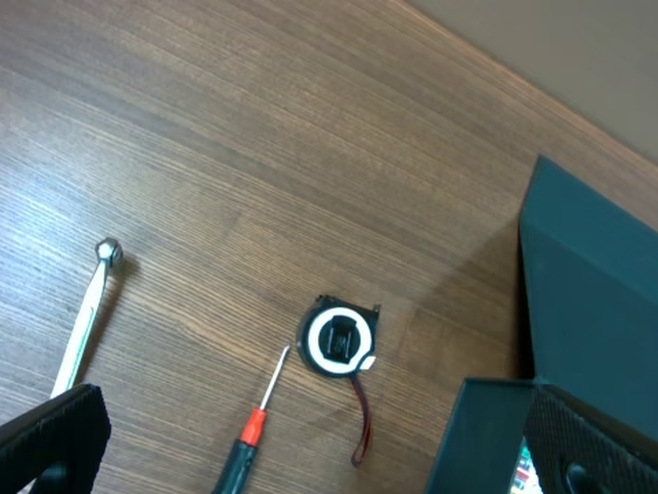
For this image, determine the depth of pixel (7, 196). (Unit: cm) Pixel (7, 196) sits about 30.1cm away.
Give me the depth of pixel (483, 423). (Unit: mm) Its depth is about 324mm.
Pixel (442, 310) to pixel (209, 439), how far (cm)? Around 21.0cm, point to point.
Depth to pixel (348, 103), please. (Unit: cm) Somewhere near 40.1cm.
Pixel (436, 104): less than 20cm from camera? No
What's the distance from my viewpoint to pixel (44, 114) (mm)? That's 321mm.
